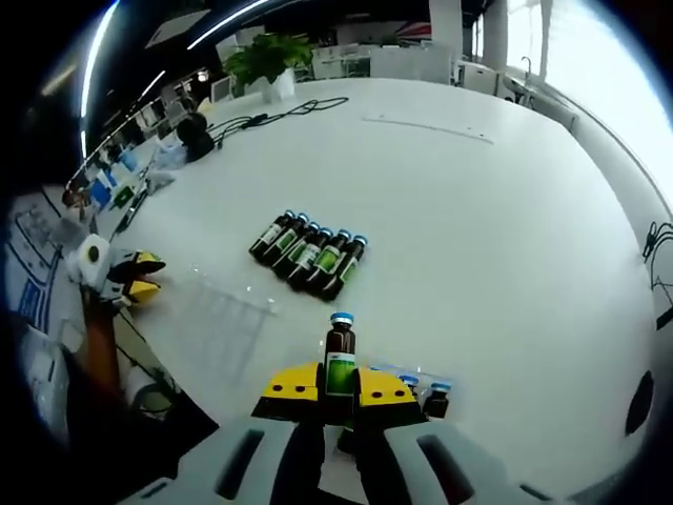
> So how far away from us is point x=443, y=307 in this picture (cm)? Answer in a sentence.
Point x=443, y=307 has a depth from the camera of 18.0 centimeters.
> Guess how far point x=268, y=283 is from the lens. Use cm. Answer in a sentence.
The camera sees point x=268, y=283 at a depth of 21.8 centimeters.
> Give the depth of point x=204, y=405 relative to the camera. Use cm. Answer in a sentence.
From where the picture was taken, point x=204, y=405 is about 14.7 centimeters away.
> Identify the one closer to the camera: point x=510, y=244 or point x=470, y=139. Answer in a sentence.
In the depth comparison of point x=510, y=244 and point x=470, y=139, the closer one is point x=510, y=244.
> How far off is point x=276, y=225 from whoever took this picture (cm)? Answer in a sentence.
Point x=276, y=225 sits 23.9 centimeters from the camera.
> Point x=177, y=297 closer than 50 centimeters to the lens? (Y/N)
Y
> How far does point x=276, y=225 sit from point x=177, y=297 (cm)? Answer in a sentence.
Point x=276, y=225 lies at a distance from point x=177, y=297 of about 16.6 centimeters.
